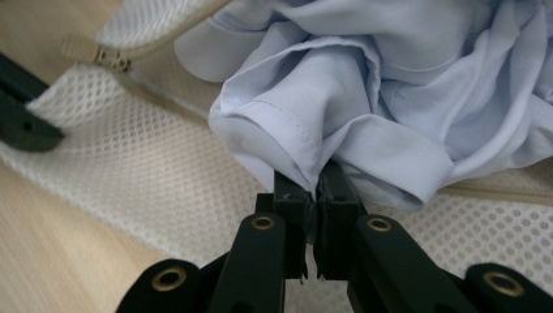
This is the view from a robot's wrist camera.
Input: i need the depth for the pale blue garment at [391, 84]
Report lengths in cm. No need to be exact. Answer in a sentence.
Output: Measured from the camera, the pale blue garment at [391, 84] is 10 cm away.
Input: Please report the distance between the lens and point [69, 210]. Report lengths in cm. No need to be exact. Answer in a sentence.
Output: Seen from the camera, point [69, 210] lies at a depth of 13 cm.
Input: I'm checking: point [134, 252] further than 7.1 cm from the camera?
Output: yes
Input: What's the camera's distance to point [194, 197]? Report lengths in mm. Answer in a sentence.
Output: From the viewpoint of this photo, point [194, 197] is 119 mm away.
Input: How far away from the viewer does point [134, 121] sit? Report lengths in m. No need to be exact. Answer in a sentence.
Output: In this image, the depth of point [134, 121] is roughly 0.14 m.
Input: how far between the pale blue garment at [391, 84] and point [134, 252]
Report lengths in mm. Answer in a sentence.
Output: From the pale blue garment at [391, 84] to point [134, 252] it is 123 mm.
